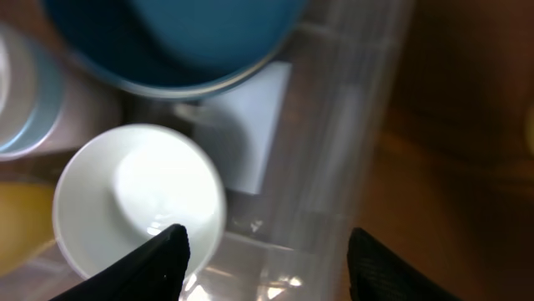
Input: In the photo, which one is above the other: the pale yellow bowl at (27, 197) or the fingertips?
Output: In the photo, the pale yellow bowl at (27, 197) is above the fingertips.
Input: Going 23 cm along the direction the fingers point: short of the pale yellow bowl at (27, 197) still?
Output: No
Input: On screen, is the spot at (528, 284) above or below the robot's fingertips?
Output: In the picture, the spot at (528, 284) is below the robot's fingertips.
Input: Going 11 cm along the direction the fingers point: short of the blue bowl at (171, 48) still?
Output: Yes
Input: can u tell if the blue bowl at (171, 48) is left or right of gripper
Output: From what I can see, left.
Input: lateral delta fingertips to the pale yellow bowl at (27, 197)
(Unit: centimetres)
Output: Estimate: 18.0 cm to the left.
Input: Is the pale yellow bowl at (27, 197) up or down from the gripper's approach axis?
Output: The gripper should go down.
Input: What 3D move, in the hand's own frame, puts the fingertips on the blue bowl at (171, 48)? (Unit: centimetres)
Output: Move 7.8 cm to the left, 5.4 cm up and 16.4 cm forward.
